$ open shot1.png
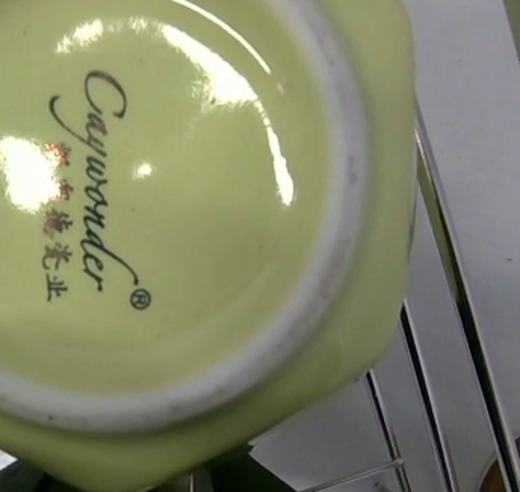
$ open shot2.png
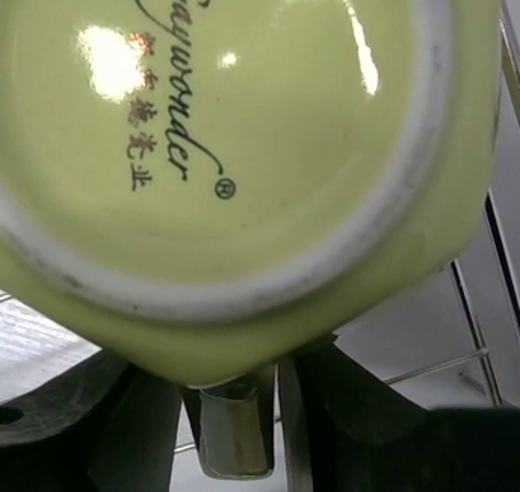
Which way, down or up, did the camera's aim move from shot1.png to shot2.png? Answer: down
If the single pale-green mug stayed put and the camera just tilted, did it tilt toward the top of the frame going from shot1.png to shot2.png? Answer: no
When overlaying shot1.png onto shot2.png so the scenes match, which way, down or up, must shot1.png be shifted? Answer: up
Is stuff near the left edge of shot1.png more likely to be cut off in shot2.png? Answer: no
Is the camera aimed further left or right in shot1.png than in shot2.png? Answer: right
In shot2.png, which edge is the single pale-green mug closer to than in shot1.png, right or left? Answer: right
